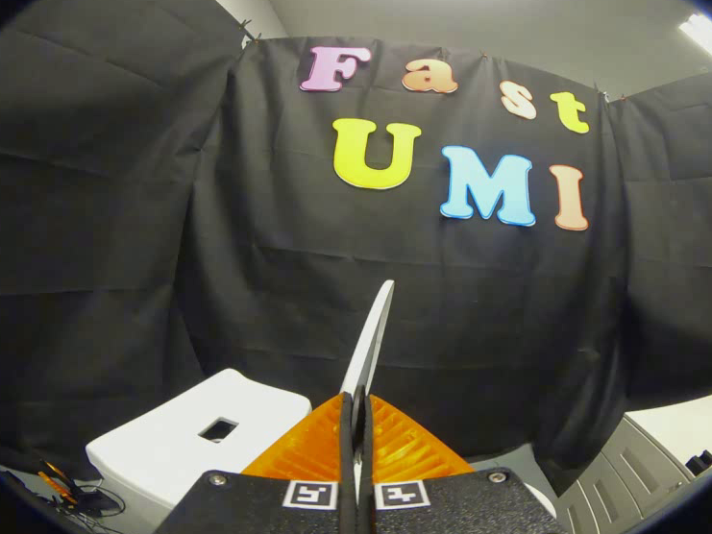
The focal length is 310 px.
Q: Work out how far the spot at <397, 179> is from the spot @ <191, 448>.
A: In the real scene, the spot at <397, 179> and the spot @ <191, 448> are separated by 102.9 cm, point to point.
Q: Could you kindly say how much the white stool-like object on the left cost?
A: Sorry, the photo can't show that.
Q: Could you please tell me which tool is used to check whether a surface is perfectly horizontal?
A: A spirit level.
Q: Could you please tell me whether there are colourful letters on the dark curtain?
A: Yes, there are.
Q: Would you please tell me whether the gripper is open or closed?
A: The gripper looks closed, with its fingers pressed together around a thin, pale object.
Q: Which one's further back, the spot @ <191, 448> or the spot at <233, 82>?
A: Looking at the spot @ <191, 448> and the spot at <233, 82>, the one further back is the spot at <233, 82>.
